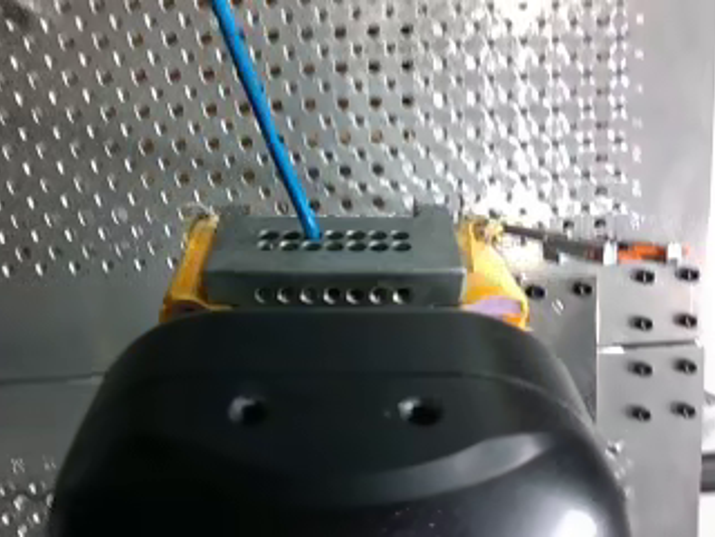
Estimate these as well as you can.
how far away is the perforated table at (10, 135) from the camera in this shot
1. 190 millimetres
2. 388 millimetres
2.
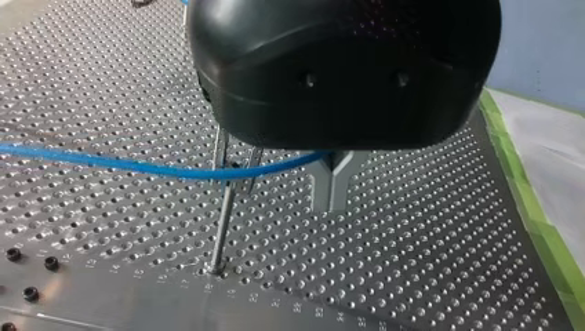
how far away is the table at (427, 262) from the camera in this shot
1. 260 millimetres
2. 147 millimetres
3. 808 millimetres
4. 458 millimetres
4.
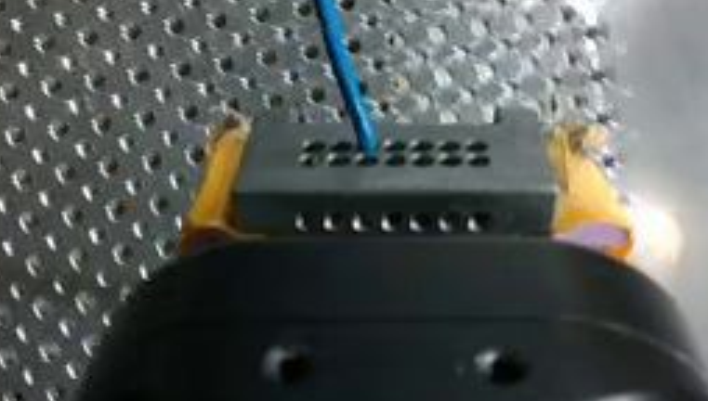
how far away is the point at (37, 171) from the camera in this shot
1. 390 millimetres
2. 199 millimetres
1.
